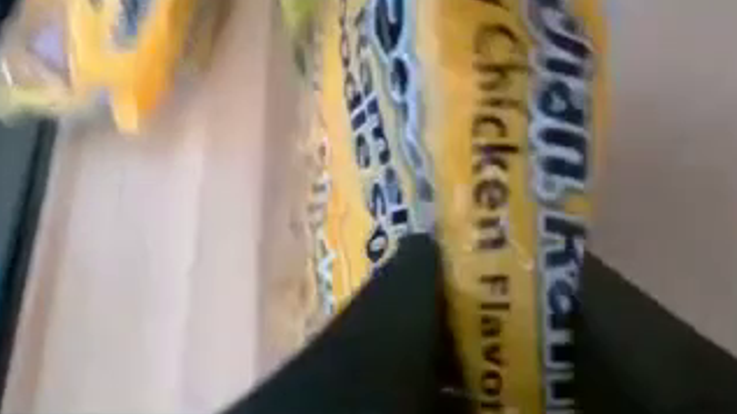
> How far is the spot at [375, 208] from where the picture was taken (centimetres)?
11
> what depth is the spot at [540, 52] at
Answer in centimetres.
9
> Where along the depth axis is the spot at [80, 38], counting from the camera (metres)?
0.29
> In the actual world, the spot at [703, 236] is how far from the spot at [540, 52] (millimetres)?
86
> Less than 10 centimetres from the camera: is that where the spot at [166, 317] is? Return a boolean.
False
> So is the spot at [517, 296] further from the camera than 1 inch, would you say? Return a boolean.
True
